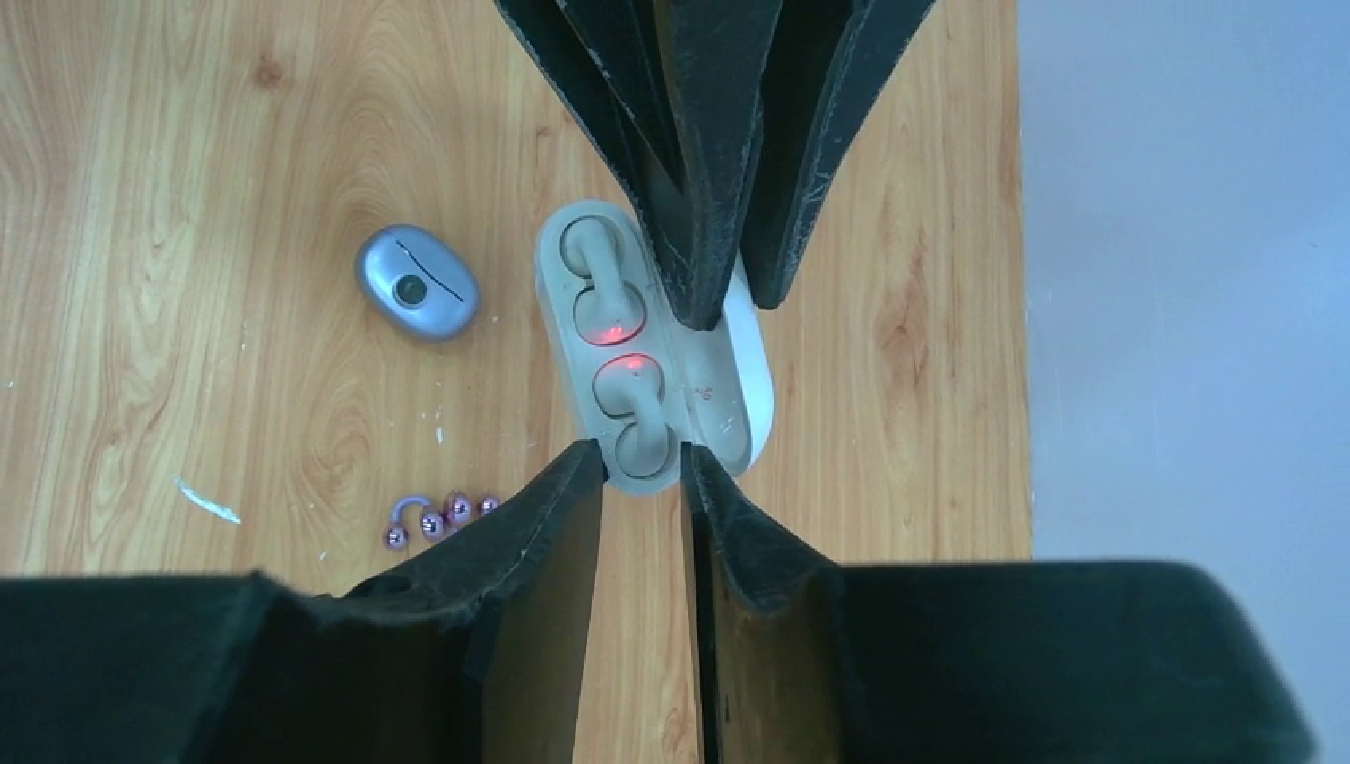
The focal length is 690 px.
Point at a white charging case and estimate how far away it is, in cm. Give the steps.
Position in the image: (715, 409)
Opposite edges: (557, 365), (756, 312)
Size in the image = √((756 − 557)² + (365 − 312)²) = 206 px
Real size ≈ 4.2 cm
Distance from the camera = focal length × real size ÷ size in the image = 690 × 4.2 ÷ 206 = 14.1 cm
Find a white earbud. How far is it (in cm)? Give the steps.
Position in the image: (631, 381)
Opposite edges: (625, 355), (640, 477)
Size in the image = √((640 − 625)² + (477 − 355)²) = 123 px
Real size ≈ 2.6 cm
Distance from the camera = focal length × real size ÷ size in the image = 690 × 2.6 ÷ 123 = 14.6 cm
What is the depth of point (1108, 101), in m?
0.556
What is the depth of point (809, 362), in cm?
48.3
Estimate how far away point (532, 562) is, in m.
0.087
